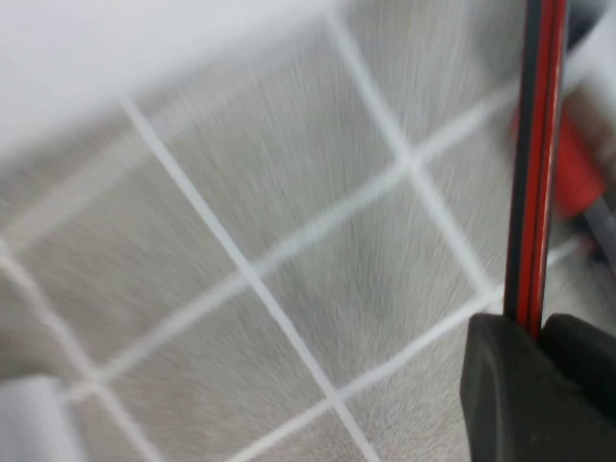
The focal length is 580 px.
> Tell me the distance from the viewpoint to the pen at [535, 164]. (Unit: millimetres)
102 mm
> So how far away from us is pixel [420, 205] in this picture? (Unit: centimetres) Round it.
15 cm
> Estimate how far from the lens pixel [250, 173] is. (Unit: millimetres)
147 mm
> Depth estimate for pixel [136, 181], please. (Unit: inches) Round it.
6 in
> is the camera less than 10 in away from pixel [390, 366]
Yep
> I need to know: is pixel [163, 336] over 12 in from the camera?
Nope
